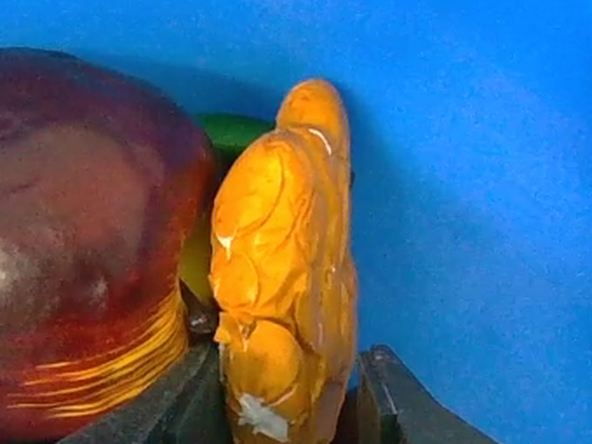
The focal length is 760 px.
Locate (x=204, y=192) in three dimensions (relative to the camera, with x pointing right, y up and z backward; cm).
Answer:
(-1.6, 0.5, -13.6)

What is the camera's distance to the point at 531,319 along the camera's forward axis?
5.27 inches

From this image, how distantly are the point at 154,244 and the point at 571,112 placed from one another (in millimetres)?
71

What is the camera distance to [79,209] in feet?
0.398

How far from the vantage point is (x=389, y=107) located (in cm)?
15.4

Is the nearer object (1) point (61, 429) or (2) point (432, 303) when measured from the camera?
(1) point (61, 429)

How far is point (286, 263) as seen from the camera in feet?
0.405

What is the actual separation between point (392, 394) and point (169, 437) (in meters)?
0.033

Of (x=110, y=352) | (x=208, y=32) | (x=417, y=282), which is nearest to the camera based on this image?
(x=110, y=352)

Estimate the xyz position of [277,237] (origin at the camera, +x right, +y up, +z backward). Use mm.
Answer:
(-3, -3, -124)

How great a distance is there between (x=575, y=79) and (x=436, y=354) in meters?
0.071

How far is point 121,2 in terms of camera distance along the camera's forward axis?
0.135 metres

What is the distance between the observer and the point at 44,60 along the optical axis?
13.5 centimetres

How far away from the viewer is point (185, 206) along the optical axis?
0.131 m

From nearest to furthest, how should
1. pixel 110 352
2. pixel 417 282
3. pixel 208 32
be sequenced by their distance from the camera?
1. pixel 110 352
2. pixel 208 32
3. pixel 417 282

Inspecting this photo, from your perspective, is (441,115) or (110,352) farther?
(441,115)

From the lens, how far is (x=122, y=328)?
4.86 inches

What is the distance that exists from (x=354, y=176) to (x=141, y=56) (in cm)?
5.2

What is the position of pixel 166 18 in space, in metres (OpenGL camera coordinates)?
(-0.023, 0.037, -0.140)

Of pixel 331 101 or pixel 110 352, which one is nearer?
pixel 110 352

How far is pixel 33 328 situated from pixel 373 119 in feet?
0.259

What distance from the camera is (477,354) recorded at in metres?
0.150
